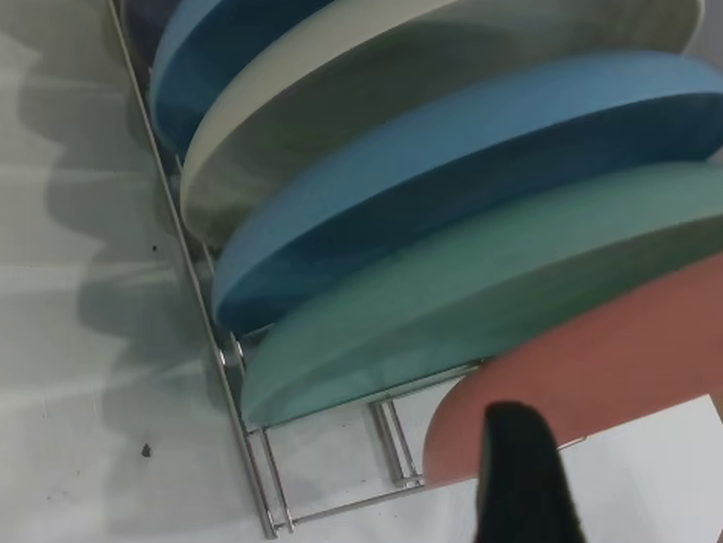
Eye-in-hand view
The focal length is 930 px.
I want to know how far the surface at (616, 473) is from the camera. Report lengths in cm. 49.3 centimetres.
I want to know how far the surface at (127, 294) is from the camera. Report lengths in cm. 30.5 centimetres.
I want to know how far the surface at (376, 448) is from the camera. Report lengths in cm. 36.9 centimetres.
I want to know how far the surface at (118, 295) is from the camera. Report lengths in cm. 30.1 centimetres.
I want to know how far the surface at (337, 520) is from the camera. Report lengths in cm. 34.3 centimetres.
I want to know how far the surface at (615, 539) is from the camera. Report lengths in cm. 47.5 centimetres.
